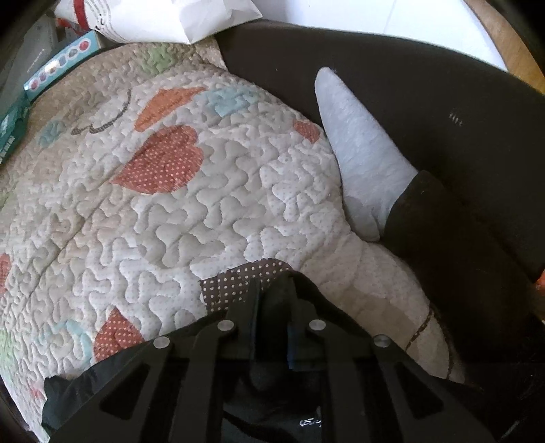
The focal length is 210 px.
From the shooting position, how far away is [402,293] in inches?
6.27

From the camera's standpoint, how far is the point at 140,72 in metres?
0.254

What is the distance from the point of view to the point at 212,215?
6.68 inches

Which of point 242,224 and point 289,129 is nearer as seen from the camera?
point 242,224

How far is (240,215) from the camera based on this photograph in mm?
172

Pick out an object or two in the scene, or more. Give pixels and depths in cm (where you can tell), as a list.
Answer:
- quilt [191,204]: 17.0 cm
- dark pants [279,401]

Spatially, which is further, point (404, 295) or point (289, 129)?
point (289, 129)

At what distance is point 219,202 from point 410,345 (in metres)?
0.213

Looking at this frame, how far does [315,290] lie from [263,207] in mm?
88

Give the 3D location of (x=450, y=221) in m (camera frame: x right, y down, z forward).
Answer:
(0.157, -0.007, 0.135)

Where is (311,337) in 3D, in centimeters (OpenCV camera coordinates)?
(1.6, 4.4, 7.6)

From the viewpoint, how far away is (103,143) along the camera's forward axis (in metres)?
0.183

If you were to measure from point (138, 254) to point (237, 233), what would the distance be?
8.9 cm

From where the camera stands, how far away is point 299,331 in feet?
0.261

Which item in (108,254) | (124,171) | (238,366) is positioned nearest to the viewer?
(238,366)

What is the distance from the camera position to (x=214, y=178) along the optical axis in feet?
0.590

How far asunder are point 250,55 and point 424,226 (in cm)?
35.0

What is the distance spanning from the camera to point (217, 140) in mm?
196
